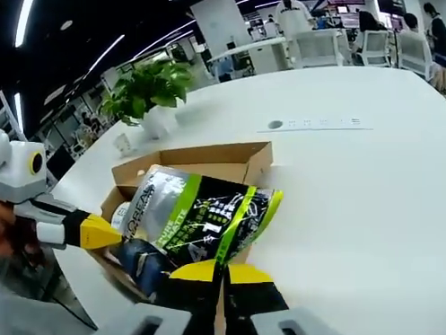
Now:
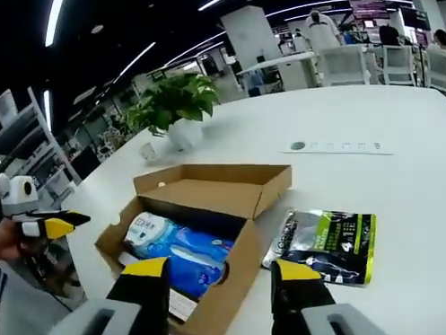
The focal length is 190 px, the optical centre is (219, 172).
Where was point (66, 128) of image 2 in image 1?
[39, 131]
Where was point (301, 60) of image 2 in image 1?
[272, 45]
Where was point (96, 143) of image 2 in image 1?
[69, 142]
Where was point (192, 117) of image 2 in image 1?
[166, 103]
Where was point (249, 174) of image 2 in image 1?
[229, 154]
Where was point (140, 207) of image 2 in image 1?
[121, 198]
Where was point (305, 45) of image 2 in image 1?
[276, 30]
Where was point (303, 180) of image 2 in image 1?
[284, 156]
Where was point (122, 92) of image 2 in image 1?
[92, 88]
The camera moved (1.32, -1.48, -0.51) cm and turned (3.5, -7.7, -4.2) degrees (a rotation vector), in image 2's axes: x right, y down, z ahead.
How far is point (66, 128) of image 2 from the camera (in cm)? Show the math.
In image 1: (39, 131)
Lens distortion: too large to triangulate
Estimated depth ≈ 458.2 cm
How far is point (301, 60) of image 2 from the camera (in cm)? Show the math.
In image 1: (272, 45)
Lens distortion: too large to triangulate
Estimated depth ≈ 242.3 cm
